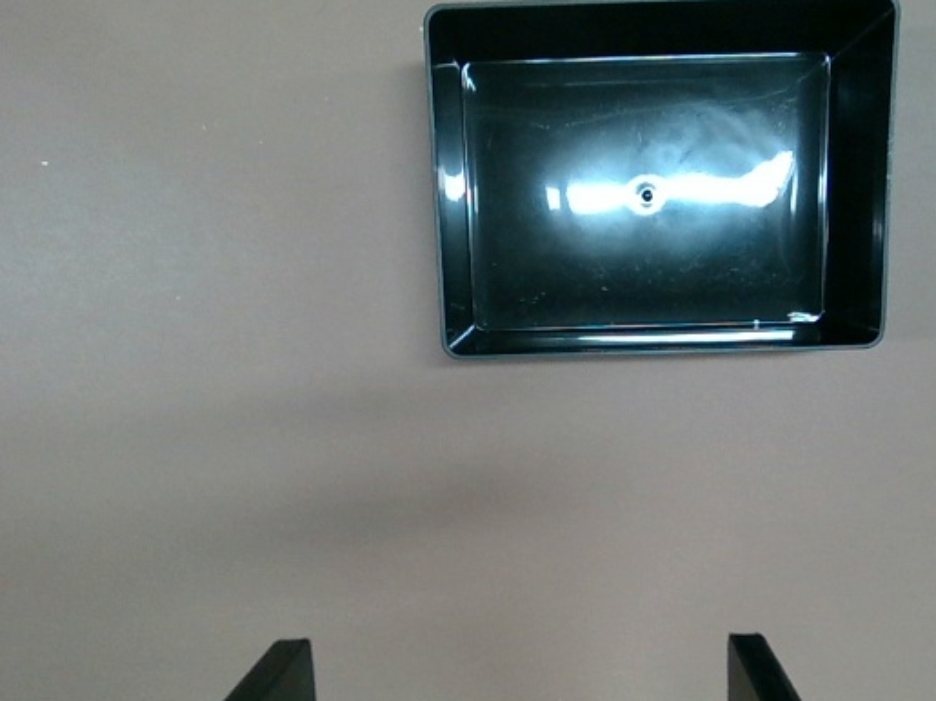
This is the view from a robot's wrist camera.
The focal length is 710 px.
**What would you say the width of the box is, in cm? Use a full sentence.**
The span of the box from edge to edge is 34.1 cm.

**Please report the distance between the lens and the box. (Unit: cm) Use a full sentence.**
The box is at a depth of 53.8 cm.

